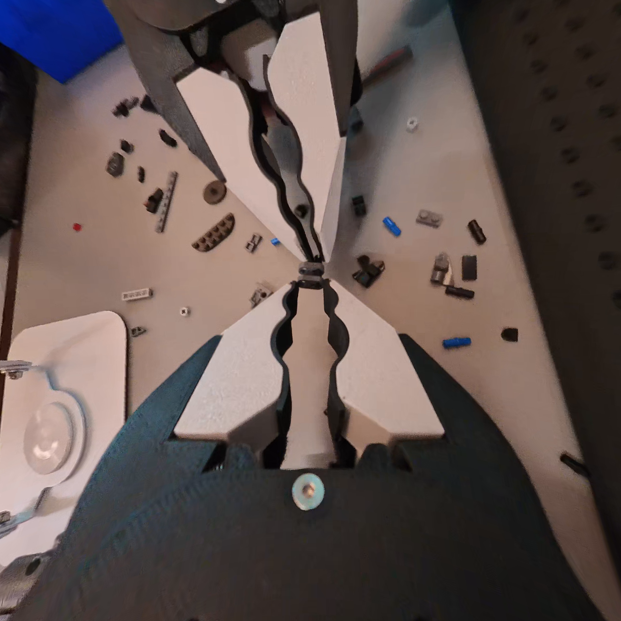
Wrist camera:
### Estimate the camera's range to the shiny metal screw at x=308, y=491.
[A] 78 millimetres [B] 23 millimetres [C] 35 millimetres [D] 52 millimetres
D

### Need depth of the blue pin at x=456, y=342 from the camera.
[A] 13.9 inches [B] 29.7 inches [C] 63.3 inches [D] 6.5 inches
D

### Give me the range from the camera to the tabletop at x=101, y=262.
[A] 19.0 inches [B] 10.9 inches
B

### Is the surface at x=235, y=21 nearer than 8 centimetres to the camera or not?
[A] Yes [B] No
B

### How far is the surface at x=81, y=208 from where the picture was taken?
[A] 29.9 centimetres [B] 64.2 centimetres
A

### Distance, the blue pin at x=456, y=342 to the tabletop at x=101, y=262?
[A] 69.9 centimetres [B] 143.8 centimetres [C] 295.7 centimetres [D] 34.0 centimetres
D

